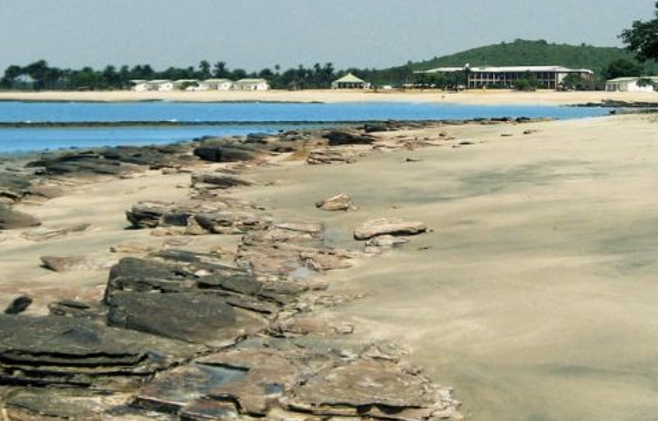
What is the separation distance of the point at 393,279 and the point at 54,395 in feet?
9.86

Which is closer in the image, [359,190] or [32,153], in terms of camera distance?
[359,190]

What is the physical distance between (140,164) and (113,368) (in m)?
15.0

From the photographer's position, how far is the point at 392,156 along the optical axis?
18.8 metres

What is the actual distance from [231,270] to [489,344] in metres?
2.48

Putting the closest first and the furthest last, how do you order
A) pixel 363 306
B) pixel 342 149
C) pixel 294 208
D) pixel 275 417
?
1. pixel 275 417
2. pixel 363 306
3. pixel 294 208
4. pixel 342 149

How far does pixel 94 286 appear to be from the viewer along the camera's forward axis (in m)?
7.00

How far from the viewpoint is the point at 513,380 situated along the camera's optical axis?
458 centimetres

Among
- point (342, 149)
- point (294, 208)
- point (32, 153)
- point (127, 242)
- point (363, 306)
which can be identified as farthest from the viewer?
point (32, 153)

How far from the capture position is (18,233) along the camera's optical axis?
10487mm

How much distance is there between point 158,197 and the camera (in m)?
13.3

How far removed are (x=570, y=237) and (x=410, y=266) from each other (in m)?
1.36

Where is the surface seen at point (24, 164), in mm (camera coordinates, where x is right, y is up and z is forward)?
(-6833, 1074, 22840)

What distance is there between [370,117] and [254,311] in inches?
2020

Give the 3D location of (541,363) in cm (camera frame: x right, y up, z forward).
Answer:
(103, -74, 475)

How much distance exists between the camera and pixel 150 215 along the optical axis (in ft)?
33.2

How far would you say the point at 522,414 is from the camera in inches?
164

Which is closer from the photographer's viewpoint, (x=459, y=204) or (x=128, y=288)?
(x=128, y=288)

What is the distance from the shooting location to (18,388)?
4.44 m

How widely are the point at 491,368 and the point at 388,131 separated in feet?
79.2

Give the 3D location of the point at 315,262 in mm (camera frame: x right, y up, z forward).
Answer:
(-100, -399, 7821)

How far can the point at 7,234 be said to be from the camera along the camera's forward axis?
10475mm
